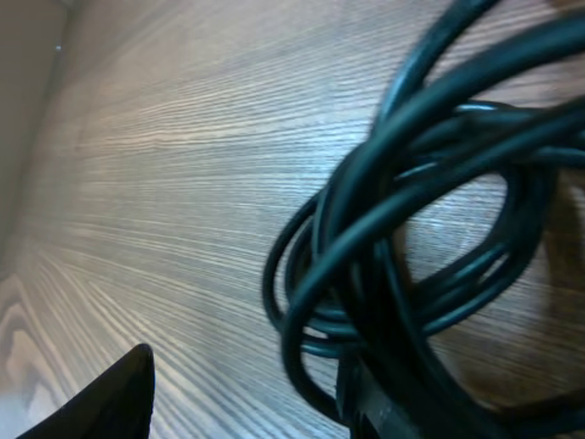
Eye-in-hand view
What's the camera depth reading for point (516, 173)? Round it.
4 inches.
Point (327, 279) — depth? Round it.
4 inches.
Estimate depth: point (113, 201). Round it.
13 inches.
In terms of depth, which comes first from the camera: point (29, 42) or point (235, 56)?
Point (235, 56).
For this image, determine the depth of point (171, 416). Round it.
8 inches.
